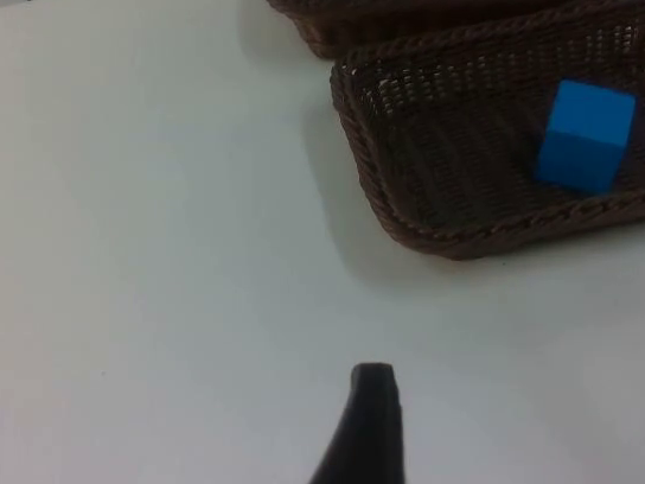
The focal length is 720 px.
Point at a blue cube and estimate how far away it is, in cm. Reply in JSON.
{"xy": [585, 145], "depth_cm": 46.8}
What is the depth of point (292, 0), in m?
0.561
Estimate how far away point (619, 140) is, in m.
0.459
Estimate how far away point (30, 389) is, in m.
0.443
